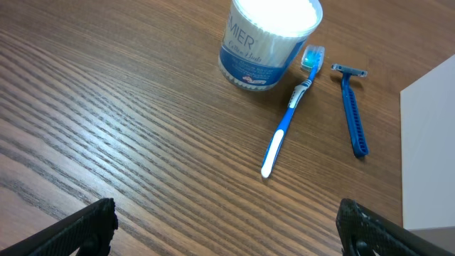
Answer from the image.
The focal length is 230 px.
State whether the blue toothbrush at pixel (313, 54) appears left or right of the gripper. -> right
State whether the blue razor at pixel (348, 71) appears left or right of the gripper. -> right
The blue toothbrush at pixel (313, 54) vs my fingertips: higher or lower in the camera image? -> higher
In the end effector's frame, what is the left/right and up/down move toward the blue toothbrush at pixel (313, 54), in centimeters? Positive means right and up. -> [10.5, 3.0]
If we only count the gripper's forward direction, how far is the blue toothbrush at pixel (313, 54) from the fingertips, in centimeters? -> 22.3
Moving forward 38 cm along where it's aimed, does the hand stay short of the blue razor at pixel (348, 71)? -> no
